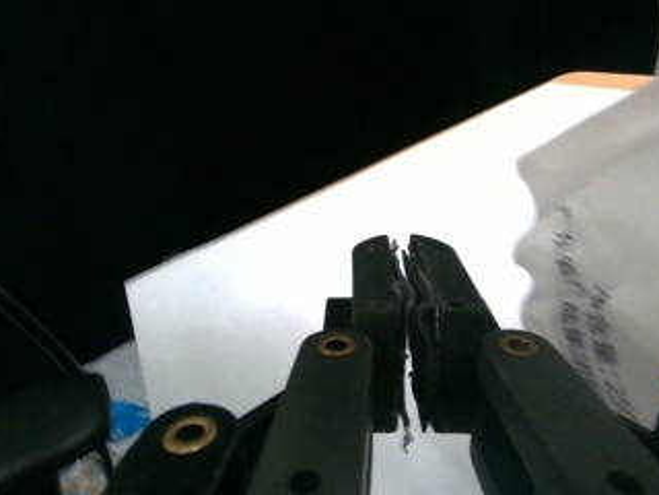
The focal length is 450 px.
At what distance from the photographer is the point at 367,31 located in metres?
0.944

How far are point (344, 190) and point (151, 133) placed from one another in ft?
2.080

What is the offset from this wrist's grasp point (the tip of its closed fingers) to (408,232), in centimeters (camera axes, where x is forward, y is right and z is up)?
(21.8, 4.2, 1.8)

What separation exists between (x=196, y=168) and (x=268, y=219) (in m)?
0.610

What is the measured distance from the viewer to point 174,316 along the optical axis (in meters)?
0.329

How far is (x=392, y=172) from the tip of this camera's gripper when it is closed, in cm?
32.2

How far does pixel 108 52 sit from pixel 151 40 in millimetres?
78

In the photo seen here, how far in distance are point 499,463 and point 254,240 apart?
1.110 ft

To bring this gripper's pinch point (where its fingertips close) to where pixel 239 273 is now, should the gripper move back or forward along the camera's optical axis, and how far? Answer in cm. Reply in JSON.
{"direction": "forward", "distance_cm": 24.2}

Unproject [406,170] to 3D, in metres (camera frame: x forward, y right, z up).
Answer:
(0.415, 0.073, 0.072)

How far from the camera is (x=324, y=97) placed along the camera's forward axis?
982 millimetres

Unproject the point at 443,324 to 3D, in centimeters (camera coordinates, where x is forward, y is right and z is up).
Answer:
(7.8, 2.0, -1.4)

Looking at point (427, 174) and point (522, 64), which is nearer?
point (427, 174)

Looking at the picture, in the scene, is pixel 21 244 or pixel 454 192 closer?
pixel 454 192

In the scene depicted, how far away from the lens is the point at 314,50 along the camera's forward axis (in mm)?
927

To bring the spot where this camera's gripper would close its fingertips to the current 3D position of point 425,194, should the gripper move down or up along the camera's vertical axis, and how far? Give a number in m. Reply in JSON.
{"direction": "up", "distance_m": 0.050}

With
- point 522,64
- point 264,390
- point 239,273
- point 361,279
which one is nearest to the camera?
point 361,279

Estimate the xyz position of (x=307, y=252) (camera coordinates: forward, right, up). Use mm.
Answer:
(349, -16, -4)

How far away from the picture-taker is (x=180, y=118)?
0.909m

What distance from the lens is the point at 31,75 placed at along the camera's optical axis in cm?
80.6

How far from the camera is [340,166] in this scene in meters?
1.069

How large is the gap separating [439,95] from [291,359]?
3.207 feet

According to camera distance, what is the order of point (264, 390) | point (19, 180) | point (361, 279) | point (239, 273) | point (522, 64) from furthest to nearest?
point (522, 64), point (19, 180), point (239, 273), point (264, 390), point (361, 279)

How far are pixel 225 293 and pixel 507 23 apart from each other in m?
1.054

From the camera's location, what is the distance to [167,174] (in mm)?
955

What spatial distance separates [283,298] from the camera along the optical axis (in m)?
0.309

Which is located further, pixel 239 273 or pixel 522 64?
pixel 522 64
